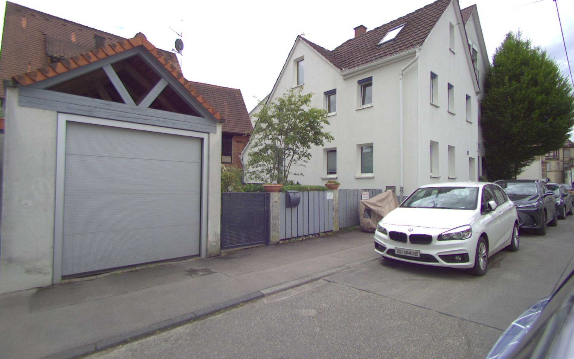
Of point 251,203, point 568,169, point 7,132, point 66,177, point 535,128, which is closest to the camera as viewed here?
point 7,132

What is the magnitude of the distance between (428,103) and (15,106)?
1094 cm

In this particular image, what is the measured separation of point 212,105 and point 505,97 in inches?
754

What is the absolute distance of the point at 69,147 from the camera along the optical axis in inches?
187

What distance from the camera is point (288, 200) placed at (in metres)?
7.56

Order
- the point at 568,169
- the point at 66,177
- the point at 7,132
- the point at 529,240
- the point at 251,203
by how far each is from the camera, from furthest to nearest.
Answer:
the point at 568,169
the point at 529,240
the point at 251,203
the point at 66,177
the point at 7,132

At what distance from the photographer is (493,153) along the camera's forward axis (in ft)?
62.4

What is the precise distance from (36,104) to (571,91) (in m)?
24.2

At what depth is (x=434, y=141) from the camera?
35.0ft

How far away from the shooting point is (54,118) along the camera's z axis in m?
4.50

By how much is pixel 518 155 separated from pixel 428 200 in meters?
16.1

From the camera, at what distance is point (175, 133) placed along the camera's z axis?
5.80 metres

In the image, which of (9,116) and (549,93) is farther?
(549,93)

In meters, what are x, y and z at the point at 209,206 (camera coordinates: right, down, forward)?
(-1.53, 0.62, 6.17)

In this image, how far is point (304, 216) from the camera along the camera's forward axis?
315 inches

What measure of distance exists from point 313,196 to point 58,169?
5703mm

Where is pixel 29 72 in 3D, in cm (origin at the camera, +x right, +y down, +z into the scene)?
(-357, -140, 418)

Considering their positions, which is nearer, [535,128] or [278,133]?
[278,133]

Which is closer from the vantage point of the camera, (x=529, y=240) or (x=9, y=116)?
(x=9, y=116)

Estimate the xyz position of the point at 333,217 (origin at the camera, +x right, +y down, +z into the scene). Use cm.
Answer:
(150, 116, 878)

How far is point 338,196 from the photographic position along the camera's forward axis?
354 inches

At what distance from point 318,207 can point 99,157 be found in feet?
17.7

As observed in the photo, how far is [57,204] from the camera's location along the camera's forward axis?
4.50 m
